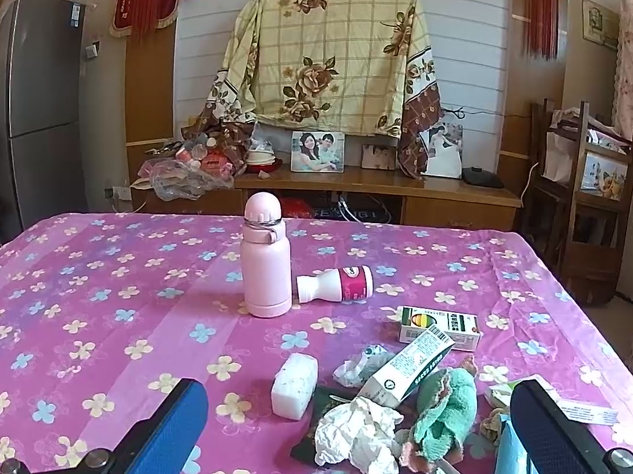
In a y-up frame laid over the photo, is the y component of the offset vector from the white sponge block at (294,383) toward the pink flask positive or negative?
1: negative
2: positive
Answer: 2
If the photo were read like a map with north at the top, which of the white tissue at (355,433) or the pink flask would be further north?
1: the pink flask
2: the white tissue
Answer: 1
